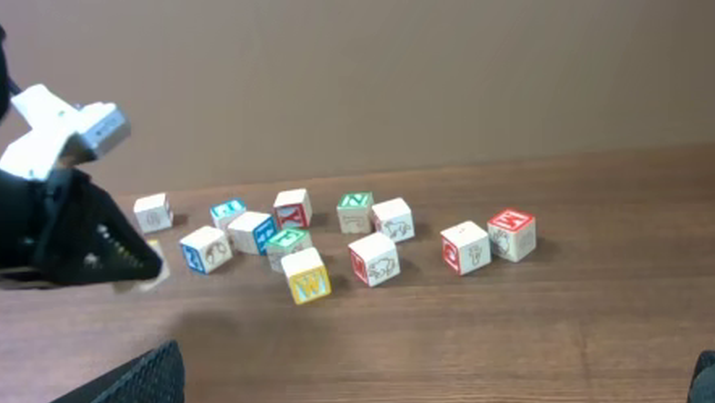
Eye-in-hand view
Prompt: the yellow cube at column 303, row 264, width
Tell me briefly.
Response: About 30 mm, judging by the image.

Prompt: How far back from the lens is the pale whitish wooden letter cube at column 465, row 238? Tell me briefly.
Response: About 430 mm.

Prompt: Is the red-lettered cube at column 511, row 225 small enough across to fit a 80 mm opening? Write 1 for yes and 0 for no.
Response: 1

Prompt: Would the pale whitish wooden letter cube at column 465, row 238 go between two walls 20 mm apart? Write 1 for yes and 0 for no.
Response: 0

